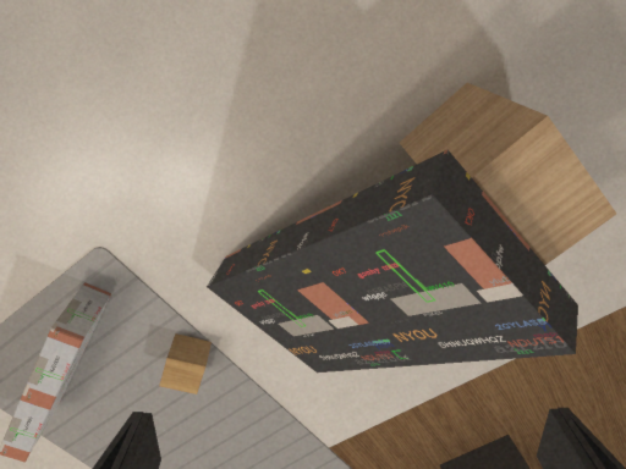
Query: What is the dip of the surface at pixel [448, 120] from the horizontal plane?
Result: 90°
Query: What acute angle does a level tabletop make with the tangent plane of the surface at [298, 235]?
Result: 90°
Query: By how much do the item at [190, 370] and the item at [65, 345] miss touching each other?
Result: 6.3 cm
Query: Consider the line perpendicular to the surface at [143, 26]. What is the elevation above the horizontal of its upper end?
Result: 90°
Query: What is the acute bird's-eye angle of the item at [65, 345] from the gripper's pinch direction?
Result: 59°
